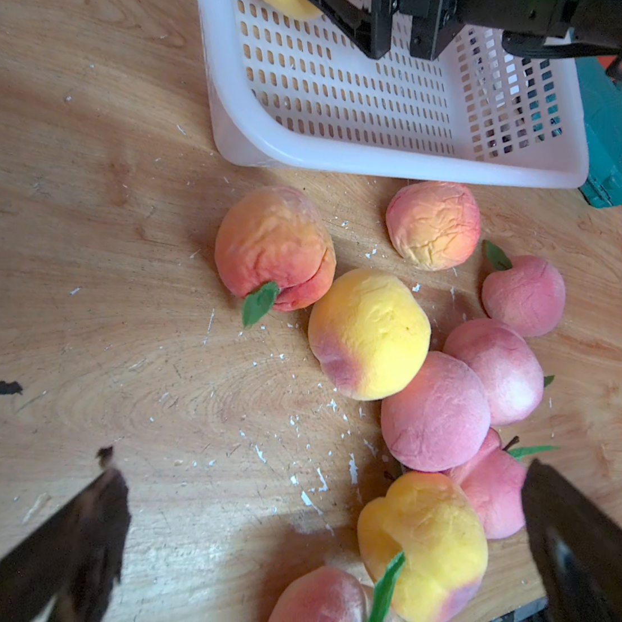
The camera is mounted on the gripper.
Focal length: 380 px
Prompt: From the middle of the image, which direction, left or right, should a sideways sweep go so that it reaches the border having never met the white basket at x=476, y=118?
Response: left

Prompt: To move the view from the yellow peach at x=367, y=320 over to the green leaf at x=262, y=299, should the camera pan right or left?
Response: left

Prompt: Measuring how far the green leaf is from the yellow peach at x=367, y=320, with the tape's end hooked on the green leaf, which way does the tape run across the photo: right or left?
Response: right

Prompt: Suppose the photo fades out column by column, beginning on the left. Is the pink peach at x=431, y=216 gone before the middle of the picture?
Response: no

